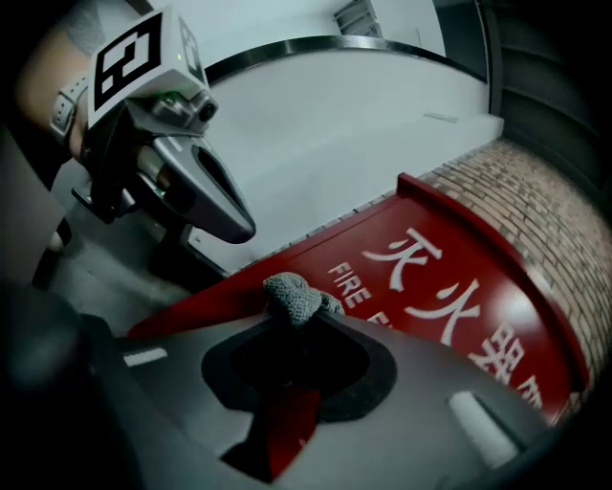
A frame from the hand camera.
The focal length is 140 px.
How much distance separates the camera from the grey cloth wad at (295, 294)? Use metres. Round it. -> The depth is 0.10 metres.
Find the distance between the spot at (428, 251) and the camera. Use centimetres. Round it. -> That's 11 centimetres.
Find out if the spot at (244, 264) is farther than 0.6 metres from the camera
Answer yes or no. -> No
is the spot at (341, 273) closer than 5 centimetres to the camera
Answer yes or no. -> No
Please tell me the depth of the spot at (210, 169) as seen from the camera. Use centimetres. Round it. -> Its depth is about 12 centimetres.
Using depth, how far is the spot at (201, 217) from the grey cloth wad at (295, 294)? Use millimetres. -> Around 88 millimetres.
